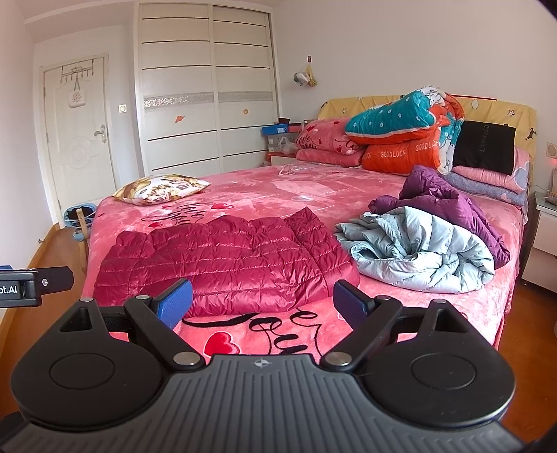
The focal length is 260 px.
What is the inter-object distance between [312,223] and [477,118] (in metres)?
1.46

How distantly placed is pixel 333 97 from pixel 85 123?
2.83 metres

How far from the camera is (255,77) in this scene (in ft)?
9.04

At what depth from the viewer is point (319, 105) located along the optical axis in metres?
2.47

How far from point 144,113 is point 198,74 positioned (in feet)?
2.38

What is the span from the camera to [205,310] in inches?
15.62

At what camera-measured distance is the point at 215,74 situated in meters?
2.50

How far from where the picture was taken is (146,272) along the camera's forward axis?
1.426 ft

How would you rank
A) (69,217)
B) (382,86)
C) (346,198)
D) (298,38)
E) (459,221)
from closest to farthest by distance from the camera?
(459,221), (346,198), (69,217), (382,86), (298,38)

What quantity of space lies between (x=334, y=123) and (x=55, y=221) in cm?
330.8

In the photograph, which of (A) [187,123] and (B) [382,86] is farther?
(A) [187,123]

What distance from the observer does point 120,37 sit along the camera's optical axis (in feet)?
7.05

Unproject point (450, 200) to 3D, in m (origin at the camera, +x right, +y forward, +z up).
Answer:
(0.337, 0.404, 0.047)

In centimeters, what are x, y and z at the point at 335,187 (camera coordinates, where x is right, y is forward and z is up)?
(29.4, 118.2, 17.8)

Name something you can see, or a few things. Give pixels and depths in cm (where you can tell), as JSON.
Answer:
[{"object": "purple jacket", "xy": [449, 206], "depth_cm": 40.7}, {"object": "white nightstand", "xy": [543, 244]}, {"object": "crumpled pale blue jacket", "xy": [418, 251], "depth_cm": 47.2}]

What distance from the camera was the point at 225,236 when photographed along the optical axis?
556 millimetres

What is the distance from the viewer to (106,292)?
0.39 metres

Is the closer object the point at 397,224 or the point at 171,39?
the point at 397,224
